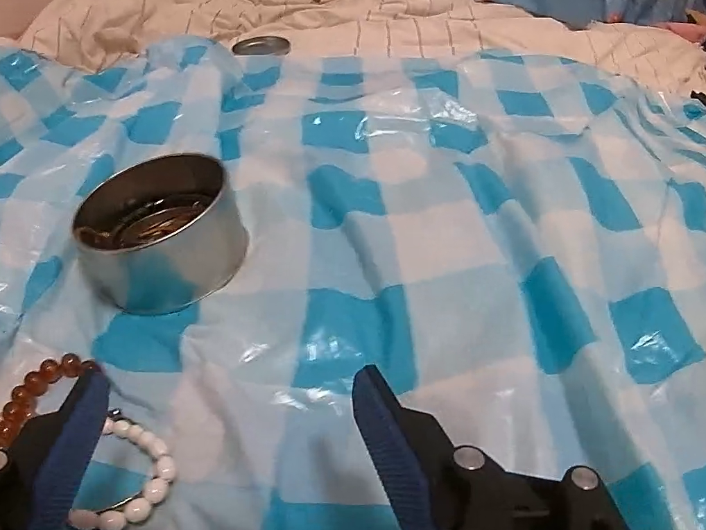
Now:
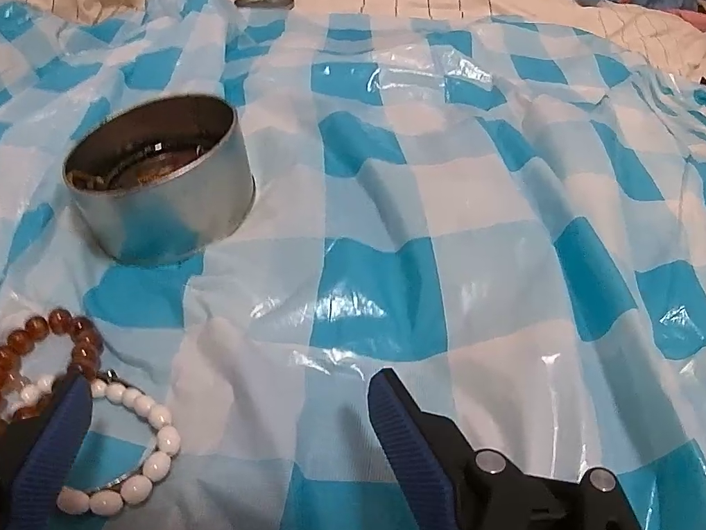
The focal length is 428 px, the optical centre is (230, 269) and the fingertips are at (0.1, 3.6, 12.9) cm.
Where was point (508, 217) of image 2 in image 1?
[478, 262]
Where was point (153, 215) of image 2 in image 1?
[154, 269]
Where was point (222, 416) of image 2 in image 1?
[213, 448]
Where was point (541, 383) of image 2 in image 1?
[497, 417]
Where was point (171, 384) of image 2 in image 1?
[169, 421]
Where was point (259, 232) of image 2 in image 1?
[249, 283]
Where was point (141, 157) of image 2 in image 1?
[142, 212]
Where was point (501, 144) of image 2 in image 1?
[478, 188]
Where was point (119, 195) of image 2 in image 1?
[123, 252]
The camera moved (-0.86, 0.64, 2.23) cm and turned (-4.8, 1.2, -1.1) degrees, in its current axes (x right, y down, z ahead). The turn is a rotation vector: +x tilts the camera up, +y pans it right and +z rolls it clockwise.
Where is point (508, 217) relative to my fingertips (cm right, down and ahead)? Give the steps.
Match in image 1: (478, 262)
Lens distortion: too large to triangulate
Depth by eye ≈ 16.3 cm
Right of the camera ≈ 12.6 cm
Down from the camera ≈ -2.3 cm
From the fingertips = (right, down, depth) - fingertips = (12.6, -2.3, 16.3) - (0.1, 3.6, 12.9) = (12.5, -5.9, 3.4) cm
Would the fingertips close on that exact spot? no
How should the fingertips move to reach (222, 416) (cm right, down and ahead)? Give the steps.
Match in image 1: (213, 448)
Lens distortion: too large to triangulate
Depth by eye ≈ 13.5 cm
Right of the camera ≈ -0.3 cm
Down from the camera ≈ 4.8 cm
From the fingertips = (right, down, depth) - fingertips = (-0.3, 4.8, 13.5) - (0.1, 3.6, 12.9) = (-0.4, 1.2, 0.6) cm
Would the fingertips close on that exact spot? maybe
